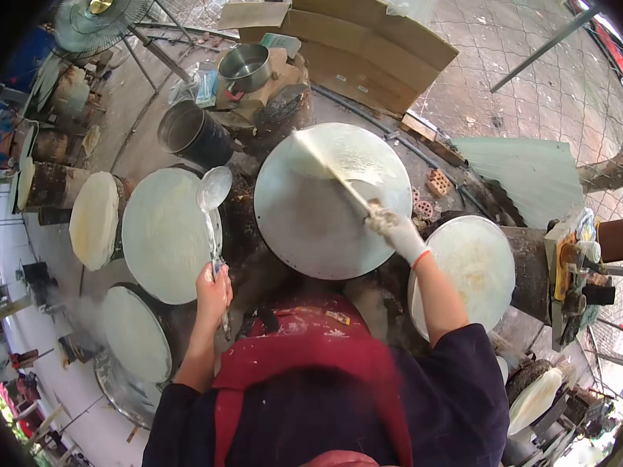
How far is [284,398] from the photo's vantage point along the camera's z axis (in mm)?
200

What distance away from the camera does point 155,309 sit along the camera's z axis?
2.024 ft

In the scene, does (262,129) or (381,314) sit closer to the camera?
(262,129)

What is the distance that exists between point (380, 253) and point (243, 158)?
1081 mm

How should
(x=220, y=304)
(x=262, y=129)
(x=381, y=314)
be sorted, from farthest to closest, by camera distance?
1. (x=381, y=314)
2. (x=262, y=129)
3. (x=220, y=304)

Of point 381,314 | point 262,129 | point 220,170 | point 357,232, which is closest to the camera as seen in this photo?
point 220,170

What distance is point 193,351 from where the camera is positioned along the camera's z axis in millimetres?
351

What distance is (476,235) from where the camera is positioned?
551 millimetres

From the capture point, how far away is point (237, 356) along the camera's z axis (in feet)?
0.938

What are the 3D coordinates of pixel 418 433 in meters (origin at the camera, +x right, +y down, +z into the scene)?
(0.095, 0.182, 0.144)

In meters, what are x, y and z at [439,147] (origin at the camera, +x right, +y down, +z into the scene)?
(0.771, -0.542, 1.251)

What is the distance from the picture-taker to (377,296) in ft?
4.308

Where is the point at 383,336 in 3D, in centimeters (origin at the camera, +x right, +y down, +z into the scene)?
(42.9, 62.1, 130.2)

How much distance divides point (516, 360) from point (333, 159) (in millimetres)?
1185

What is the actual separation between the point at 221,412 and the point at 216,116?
0.789 metres

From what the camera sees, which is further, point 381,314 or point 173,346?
point 381,314

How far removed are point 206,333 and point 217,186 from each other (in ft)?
0.916

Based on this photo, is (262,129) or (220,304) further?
(262,129)

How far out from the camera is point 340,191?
1.782 feet

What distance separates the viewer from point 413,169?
127.1cm

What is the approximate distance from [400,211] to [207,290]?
0.469 meters

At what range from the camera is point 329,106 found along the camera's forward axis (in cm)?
127.4

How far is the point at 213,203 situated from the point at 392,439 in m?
0.479
